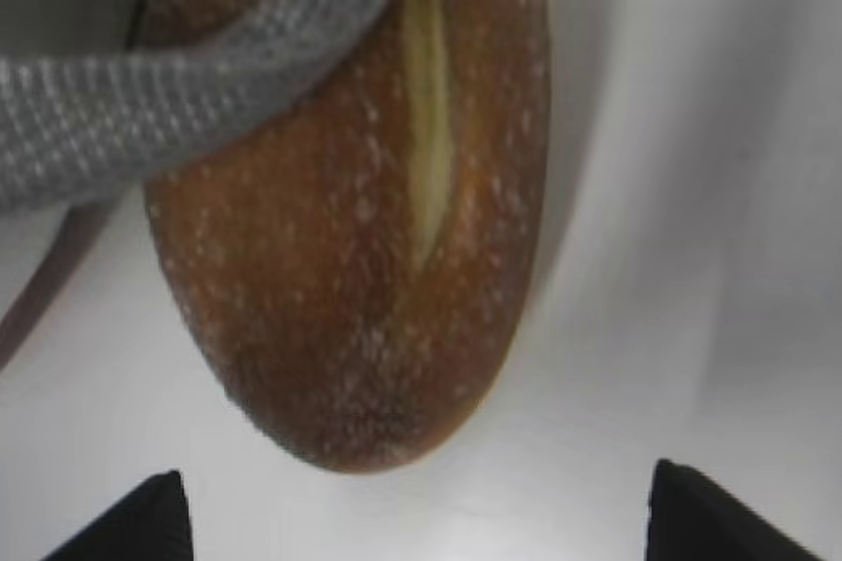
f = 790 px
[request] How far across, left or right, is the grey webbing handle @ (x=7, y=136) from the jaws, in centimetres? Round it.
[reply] In the left-right direction, the grey webbing handle @ (x=7, y=136) is displaced from the claw by 4 centimetres left.
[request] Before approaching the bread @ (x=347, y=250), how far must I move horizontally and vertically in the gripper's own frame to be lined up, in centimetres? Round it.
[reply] To line the gripper up with the bread @ (x=347, y=250) in its own frame, it should move 1 centimetre left and 4 centimetres up.
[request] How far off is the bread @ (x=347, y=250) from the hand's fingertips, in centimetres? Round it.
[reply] The separation between the fingertips and the bread @ (x=347, y=250) measures 4 centimetres.
